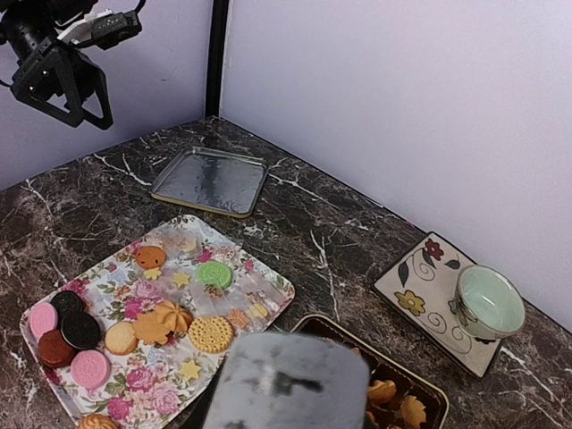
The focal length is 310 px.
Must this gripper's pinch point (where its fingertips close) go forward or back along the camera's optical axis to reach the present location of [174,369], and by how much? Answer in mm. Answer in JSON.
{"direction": "forward", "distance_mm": 184}

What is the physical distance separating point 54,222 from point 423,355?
57.6 centimetres

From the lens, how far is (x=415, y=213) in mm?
564

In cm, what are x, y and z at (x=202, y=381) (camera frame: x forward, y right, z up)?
(27.3, -7.6, -16.8)

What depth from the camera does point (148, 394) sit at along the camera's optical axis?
0.075 m

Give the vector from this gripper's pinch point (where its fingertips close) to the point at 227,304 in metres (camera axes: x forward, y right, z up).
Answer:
(0.250, -0.059, -0.052)

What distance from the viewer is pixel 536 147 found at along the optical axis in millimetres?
361

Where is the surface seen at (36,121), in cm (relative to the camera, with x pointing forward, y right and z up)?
(47.1, -49.5, 19.3)

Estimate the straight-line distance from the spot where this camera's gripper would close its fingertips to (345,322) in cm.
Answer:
29.5

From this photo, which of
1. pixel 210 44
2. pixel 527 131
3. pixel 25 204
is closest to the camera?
pixel 527 131

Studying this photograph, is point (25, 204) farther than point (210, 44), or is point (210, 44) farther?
point (210, 44)

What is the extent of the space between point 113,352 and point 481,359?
0.449 metres

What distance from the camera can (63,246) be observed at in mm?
375

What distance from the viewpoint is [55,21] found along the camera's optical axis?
245 mm

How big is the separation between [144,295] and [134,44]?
551 millimetres

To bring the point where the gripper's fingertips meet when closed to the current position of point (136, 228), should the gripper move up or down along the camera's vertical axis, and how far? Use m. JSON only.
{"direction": "up", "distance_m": 0.032}

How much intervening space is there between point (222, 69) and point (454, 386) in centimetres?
84.8

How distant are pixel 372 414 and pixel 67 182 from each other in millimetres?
601

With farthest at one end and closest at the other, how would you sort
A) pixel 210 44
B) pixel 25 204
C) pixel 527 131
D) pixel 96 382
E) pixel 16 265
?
1. pixel 210 44
2. pixel 25 204
3. pixel 527 131
4. pixel 16 265
5. pixel 96 382

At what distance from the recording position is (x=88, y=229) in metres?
0.410

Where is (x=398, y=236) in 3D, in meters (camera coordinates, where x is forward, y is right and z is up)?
(0.512, 0.212, -0.037)

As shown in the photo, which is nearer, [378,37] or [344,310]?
[344,310]

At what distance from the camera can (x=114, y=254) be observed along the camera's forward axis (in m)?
0.365

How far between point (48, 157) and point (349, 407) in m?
0.720

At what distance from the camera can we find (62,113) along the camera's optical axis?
236 mm

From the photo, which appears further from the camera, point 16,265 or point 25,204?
point 25,204

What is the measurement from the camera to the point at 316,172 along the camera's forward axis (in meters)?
0.638
